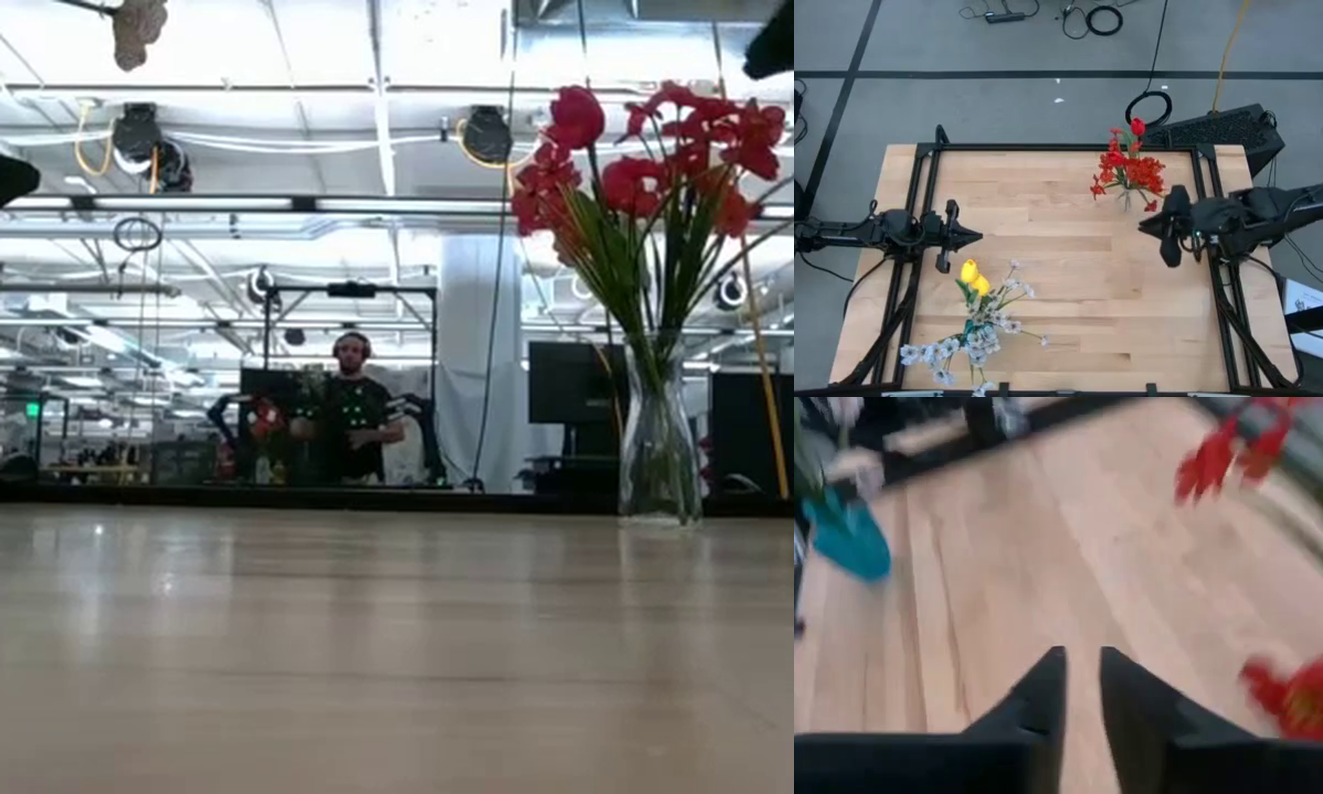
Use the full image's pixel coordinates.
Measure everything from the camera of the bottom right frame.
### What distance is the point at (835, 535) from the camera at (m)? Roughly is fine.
0.44 m.

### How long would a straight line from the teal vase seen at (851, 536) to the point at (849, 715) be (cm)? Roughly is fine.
22 cm.

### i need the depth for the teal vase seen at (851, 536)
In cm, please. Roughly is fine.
45 cm.

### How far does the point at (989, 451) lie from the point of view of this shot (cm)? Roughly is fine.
67 cm.

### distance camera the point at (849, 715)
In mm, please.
400 mm.

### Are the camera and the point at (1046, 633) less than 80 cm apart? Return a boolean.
True

